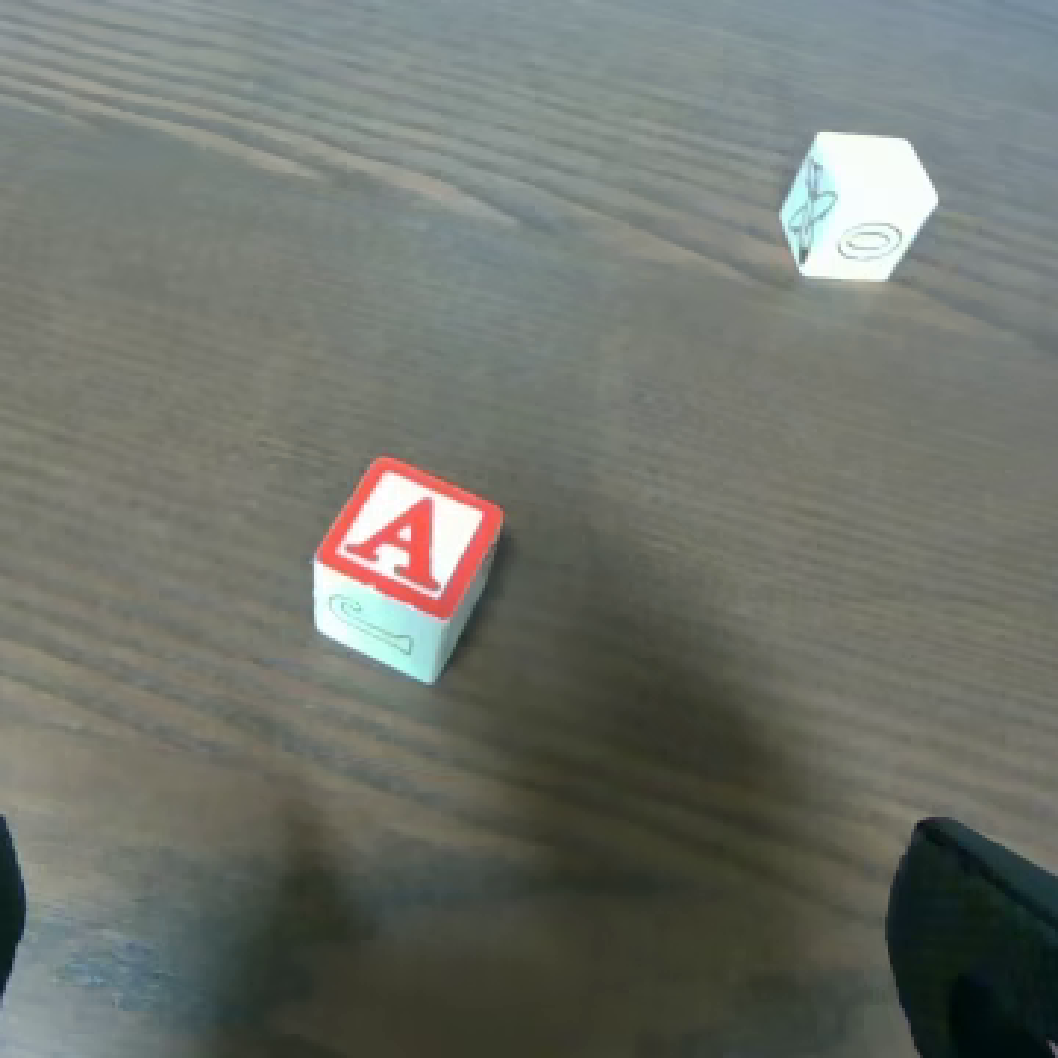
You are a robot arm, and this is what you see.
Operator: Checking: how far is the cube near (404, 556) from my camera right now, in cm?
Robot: 18.7 centimeters
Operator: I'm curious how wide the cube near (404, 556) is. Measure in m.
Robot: 0.032 meters
